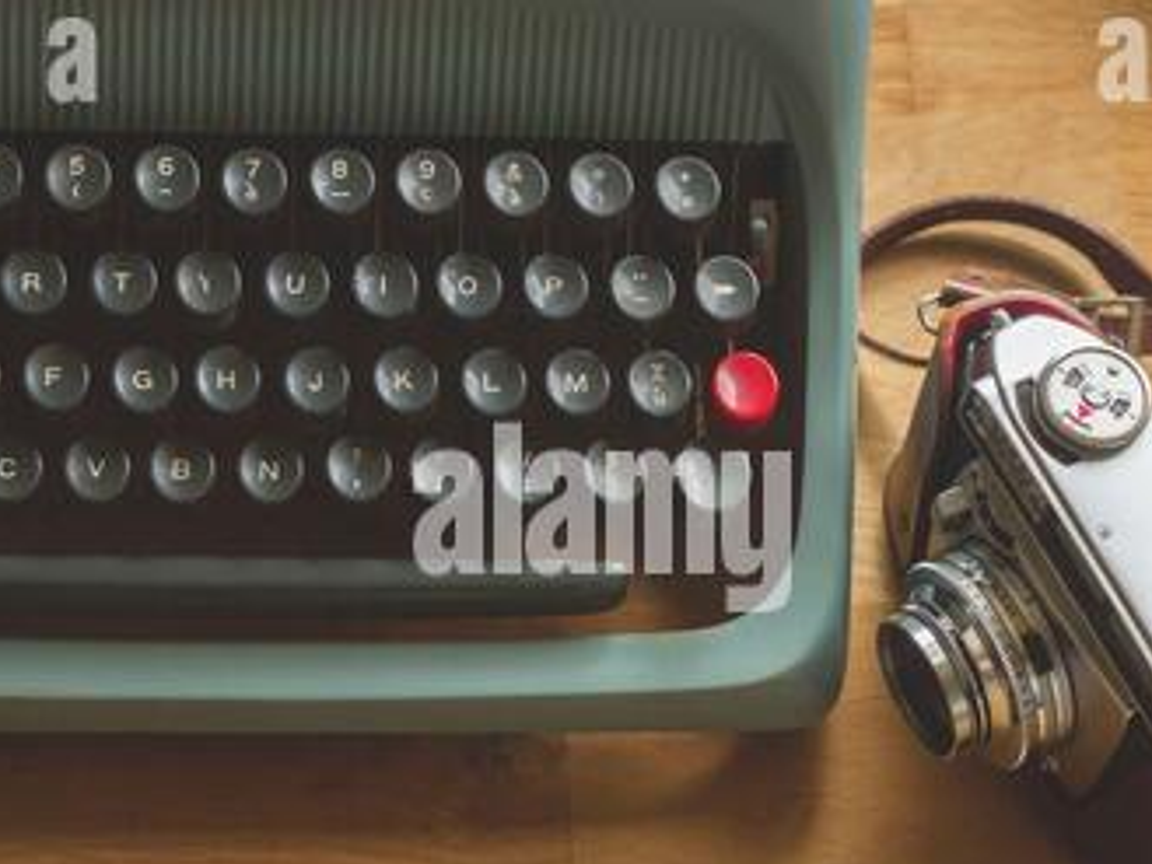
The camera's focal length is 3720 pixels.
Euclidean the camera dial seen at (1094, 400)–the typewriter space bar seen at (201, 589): 193mm
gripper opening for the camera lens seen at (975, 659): 46mm
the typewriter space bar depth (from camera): 790mm
